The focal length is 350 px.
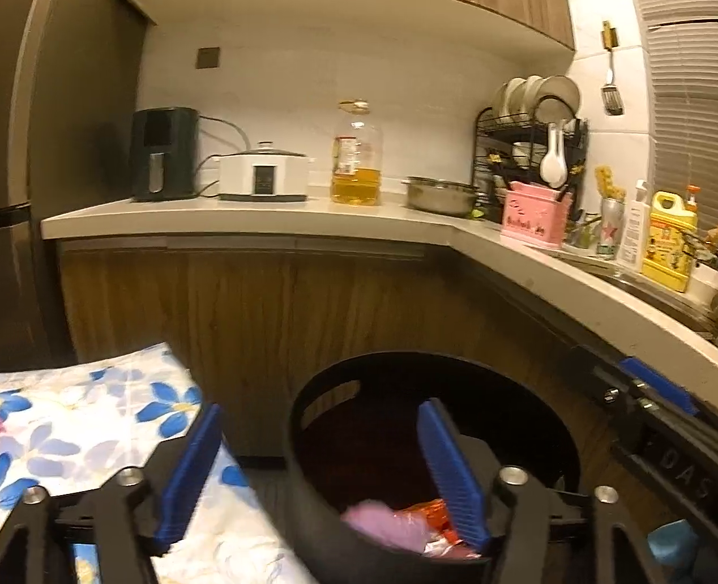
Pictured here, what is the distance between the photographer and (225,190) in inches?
36.42

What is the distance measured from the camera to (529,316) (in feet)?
1.724

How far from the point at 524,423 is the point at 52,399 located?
0.514 m

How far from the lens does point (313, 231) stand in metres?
0.727

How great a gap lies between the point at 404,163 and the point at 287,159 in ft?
1.755

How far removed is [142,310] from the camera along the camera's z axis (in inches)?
28.17

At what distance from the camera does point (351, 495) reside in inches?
13.48

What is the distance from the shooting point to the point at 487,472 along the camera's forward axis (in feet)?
0.245

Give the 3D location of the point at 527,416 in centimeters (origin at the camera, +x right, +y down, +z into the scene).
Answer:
(15.9, 11.0, 28.3)

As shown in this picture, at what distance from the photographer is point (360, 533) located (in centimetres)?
14.0

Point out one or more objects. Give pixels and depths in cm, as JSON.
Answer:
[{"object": "flowered cloth", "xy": [107, 404], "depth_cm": 30.4}]

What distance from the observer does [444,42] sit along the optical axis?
1140 mm

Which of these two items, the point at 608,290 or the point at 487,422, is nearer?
the point at 487,422

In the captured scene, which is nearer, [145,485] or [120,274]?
[145,485]

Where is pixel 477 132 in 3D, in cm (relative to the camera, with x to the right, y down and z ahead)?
(49.1, -64.6, 126.0)

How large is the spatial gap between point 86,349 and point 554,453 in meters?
1.012

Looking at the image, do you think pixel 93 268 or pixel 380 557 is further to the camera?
pixel 93 268

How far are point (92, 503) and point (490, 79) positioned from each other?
64.34 inches
